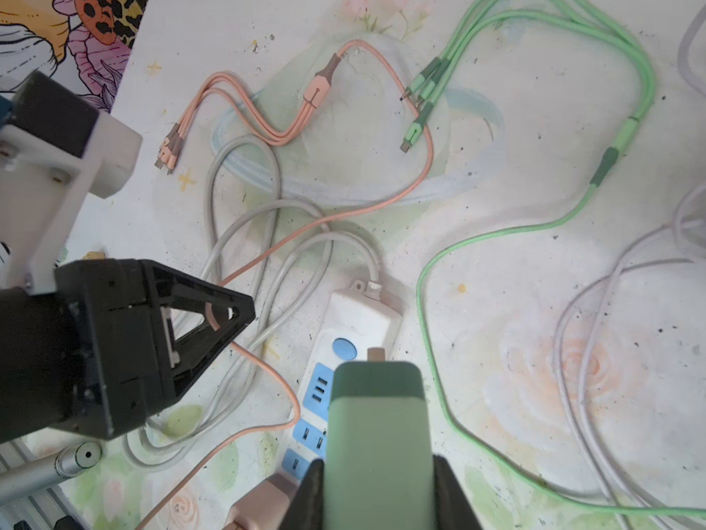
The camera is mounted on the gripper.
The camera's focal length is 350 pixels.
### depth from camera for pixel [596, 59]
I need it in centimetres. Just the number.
22.3

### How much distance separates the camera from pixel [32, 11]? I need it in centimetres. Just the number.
40.3

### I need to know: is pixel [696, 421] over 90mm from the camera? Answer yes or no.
Yes.

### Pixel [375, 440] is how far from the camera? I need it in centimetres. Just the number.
8.3

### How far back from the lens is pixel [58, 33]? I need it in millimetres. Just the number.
425

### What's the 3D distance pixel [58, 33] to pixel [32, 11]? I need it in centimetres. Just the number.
2.4

